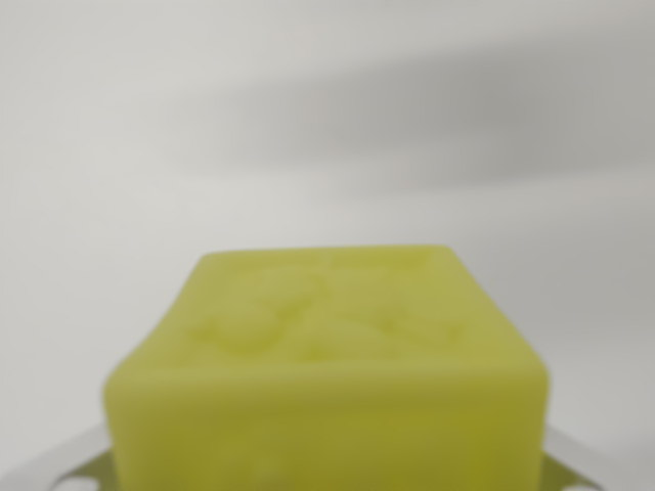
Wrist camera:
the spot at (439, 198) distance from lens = 31.1 cm
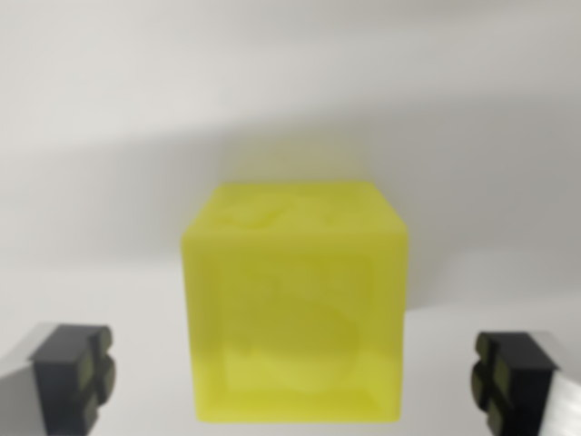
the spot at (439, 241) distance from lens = 15.6 cm
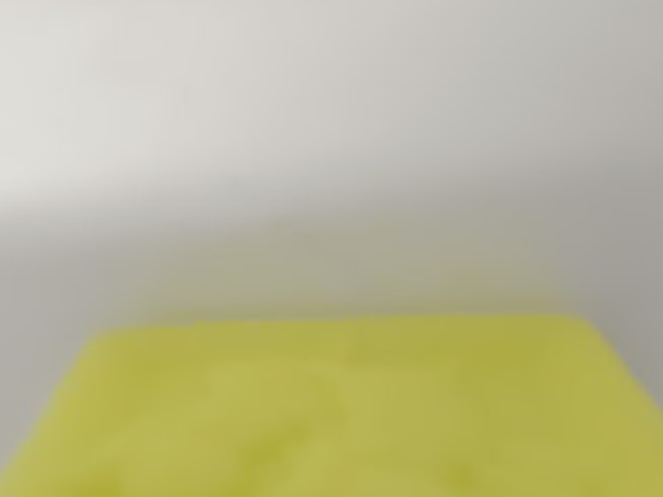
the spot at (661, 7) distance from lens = 10.0 cm
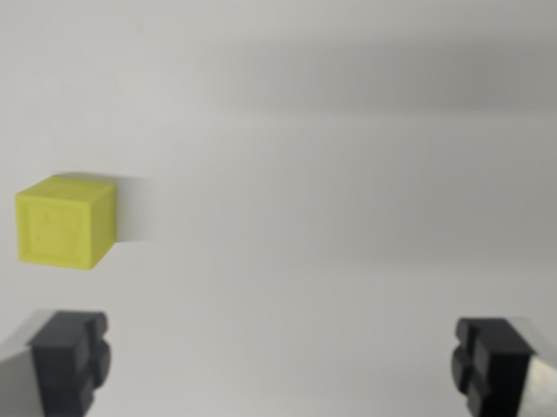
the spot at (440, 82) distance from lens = 33.6 cm
